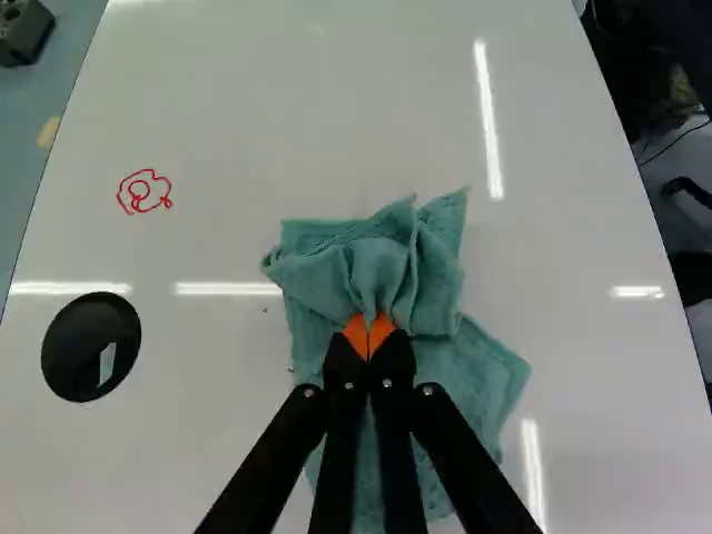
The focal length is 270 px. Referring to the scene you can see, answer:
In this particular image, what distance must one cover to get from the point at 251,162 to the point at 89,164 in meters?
0.170

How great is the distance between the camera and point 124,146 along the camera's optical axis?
10.41 inches

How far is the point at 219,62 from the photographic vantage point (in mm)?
291

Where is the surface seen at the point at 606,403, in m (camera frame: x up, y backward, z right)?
(-0.097, -0.201, 0.185)

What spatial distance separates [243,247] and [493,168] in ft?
0.803

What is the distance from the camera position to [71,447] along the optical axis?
0.195 meters

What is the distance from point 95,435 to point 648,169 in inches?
72.11

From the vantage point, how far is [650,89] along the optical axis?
1.019 m

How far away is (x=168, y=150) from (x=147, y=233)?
89mm

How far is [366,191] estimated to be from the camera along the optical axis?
24.8 centimetres

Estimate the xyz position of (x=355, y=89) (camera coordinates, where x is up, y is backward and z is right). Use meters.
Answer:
(0.199, -0.279, -0.012)

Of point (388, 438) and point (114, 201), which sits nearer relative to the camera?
point (388, 438)

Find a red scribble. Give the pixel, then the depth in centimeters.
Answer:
[146,193], 25.1 centimeters

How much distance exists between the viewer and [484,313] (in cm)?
21.9

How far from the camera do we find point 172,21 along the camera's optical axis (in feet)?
1.016

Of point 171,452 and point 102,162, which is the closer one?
point 171,452

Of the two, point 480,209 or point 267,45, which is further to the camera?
point 267,45

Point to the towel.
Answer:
(384, 268)

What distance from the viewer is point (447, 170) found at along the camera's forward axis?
25.4 centimetres
